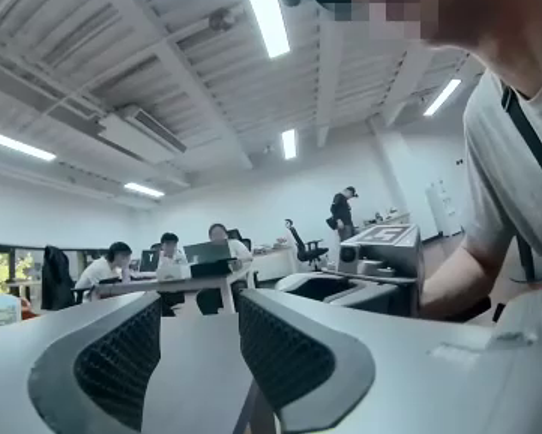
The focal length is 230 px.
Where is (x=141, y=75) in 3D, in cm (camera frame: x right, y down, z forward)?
(-136.8, -157.8, 190.7)

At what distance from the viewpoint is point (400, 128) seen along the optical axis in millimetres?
4948

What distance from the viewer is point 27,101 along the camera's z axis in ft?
4.077

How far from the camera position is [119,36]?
131.9cm

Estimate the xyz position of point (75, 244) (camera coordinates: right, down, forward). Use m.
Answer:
(-3.696, 0.721, 3.379)

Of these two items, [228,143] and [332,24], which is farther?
[228,143]

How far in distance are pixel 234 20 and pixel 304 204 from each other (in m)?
3.921

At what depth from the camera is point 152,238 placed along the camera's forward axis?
4.603 meters

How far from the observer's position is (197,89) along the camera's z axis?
216.2cm

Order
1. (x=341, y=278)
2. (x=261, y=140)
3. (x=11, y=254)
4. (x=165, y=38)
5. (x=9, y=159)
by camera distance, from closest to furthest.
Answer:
(x=341, y=278) < (x=165, y=38) < (x=9, y=159) < (x=11, y=254) < (x=261, y=140)

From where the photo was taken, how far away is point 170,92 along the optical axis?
7.638 ft

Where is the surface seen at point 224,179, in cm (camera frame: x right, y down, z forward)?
(-99.7, -81.5, 487.1)

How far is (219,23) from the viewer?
4.059 feet

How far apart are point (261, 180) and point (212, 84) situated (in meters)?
2.645

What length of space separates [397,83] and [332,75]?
1.870 m

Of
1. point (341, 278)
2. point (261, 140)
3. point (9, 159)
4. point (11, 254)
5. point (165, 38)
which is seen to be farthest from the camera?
point (261, 140)

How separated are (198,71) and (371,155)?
13.749 feet

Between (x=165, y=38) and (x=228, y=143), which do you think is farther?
(x=228, y=143)

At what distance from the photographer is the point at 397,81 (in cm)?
367.6

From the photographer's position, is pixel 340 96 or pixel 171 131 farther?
pixel 340 96

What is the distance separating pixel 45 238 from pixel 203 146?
3470 mm

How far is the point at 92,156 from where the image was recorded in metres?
2.958

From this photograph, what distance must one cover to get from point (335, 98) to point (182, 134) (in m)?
2.764
